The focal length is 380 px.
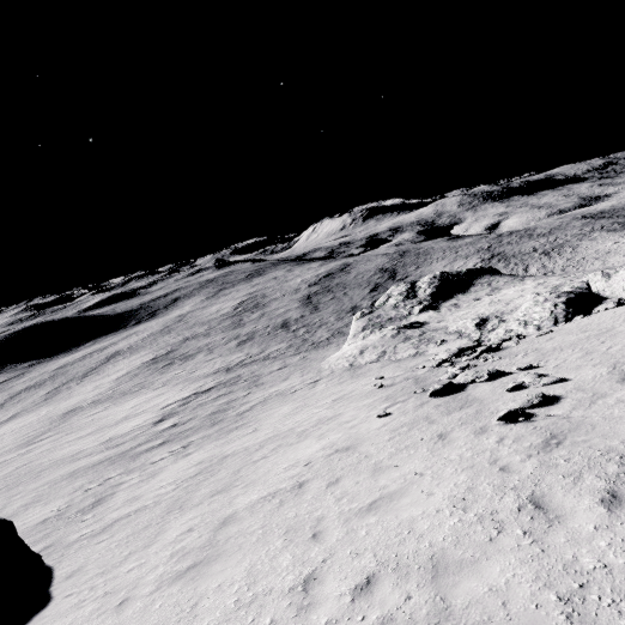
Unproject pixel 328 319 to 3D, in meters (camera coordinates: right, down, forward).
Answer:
(2.45, 0.99, 60.51)

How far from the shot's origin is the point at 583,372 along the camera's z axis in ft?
40.8

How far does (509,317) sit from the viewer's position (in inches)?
1079

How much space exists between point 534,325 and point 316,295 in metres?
57.2

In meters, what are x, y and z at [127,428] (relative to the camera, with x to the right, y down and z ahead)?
(-14.20, 8.83, 29.17)

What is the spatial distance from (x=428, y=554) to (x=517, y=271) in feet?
197

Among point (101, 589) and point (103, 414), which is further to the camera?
point (103, 414)

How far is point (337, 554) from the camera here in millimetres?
7212

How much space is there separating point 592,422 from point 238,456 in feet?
38.6

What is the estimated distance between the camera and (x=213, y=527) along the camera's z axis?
996cm

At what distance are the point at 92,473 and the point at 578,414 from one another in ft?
70.4

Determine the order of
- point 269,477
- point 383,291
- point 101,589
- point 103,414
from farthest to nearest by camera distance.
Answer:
point 383,291 → point 103,414 → point 269,477 → point 101,589

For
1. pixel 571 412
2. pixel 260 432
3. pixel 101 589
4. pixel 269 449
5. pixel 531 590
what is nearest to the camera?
pixel 531 590

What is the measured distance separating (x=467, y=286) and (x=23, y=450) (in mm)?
46736

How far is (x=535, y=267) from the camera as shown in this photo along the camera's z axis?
56862 millimetres

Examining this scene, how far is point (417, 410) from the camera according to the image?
14330 mm

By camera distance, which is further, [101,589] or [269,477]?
[269,477]

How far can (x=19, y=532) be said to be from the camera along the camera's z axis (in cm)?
1459

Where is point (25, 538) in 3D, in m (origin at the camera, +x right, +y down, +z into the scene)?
(-10.37, 8.14, 13.78)

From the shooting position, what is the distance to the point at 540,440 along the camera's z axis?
9043mm

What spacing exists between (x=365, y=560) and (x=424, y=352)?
22.8m

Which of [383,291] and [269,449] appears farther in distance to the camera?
[383,291]

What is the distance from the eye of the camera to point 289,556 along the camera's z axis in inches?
302
